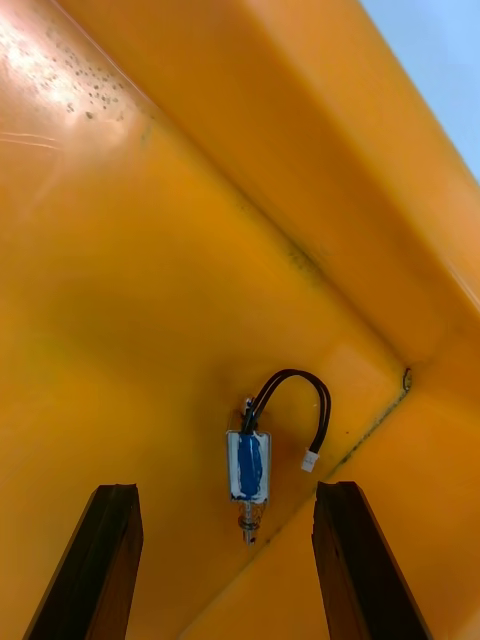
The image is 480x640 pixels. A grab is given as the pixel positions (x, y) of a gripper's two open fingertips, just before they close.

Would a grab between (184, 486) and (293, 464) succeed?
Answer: Yes

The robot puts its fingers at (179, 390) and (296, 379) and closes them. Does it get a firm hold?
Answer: No

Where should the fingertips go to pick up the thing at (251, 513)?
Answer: [[189, 471], [284, 464]]

